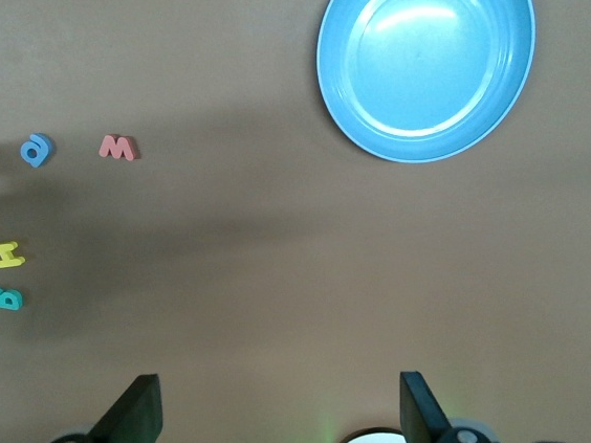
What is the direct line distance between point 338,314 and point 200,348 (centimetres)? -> 19
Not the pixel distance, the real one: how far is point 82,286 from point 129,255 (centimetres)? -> 8
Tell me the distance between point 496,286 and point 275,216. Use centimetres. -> 28
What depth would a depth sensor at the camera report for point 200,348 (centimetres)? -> 54
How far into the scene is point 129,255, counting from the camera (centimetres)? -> 48
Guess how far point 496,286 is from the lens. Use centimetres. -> 48
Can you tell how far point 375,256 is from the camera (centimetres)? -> 47
